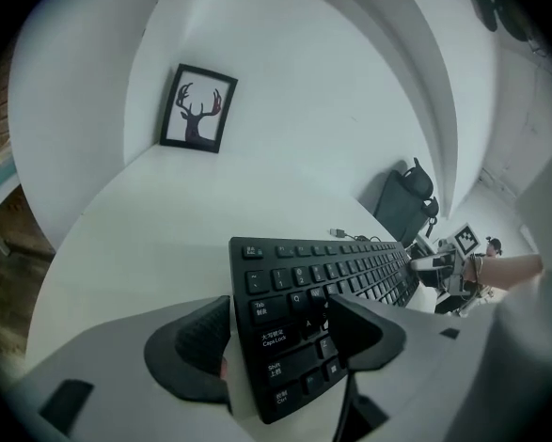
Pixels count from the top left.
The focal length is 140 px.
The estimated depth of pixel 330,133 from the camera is 440 millimeters.
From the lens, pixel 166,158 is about 230 millimeters away.
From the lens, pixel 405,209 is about 745 millimeters away.
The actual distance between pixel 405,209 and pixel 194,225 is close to 1130 millimeters.
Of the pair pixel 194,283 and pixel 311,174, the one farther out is pixel 311,174.
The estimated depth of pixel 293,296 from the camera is 98 millimeters.
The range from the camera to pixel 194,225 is 145 millimeters.
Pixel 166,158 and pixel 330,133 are 495 millimeters apart.
